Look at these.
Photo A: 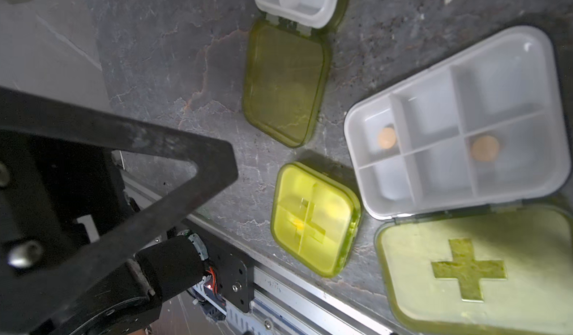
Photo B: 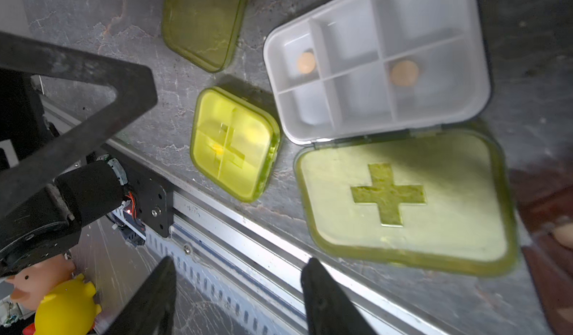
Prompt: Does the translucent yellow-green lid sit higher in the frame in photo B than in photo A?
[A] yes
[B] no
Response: [A] yes

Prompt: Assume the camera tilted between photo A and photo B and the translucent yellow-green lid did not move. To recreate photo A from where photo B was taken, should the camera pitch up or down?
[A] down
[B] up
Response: [B] up

